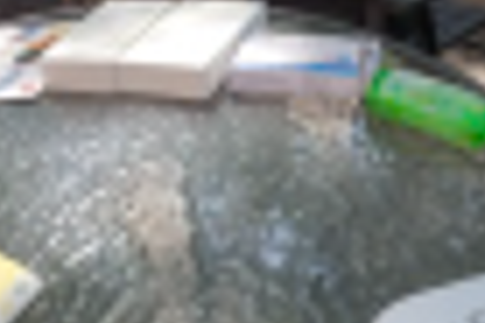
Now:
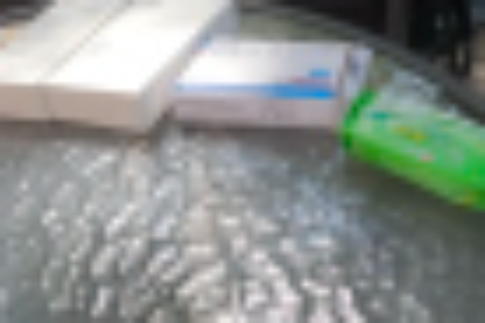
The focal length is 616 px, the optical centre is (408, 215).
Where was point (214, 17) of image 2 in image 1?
[252, 15]
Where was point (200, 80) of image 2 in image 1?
[249, 60]
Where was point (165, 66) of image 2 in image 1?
[221, 48]
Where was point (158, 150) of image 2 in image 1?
[219, 113]
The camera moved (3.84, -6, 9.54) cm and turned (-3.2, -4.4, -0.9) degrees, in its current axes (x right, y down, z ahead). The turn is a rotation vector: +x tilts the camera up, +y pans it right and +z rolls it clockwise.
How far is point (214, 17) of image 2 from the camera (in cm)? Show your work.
Same point in image 1: (252, 15)
Lens distortion: too large to triangulate
Depth ~ 37.3 cm
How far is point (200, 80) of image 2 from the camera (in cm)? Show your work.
Same point in image 1: (249, 60)
Lens distortion: too large to triangulate
Depth ~ 33.0 cm
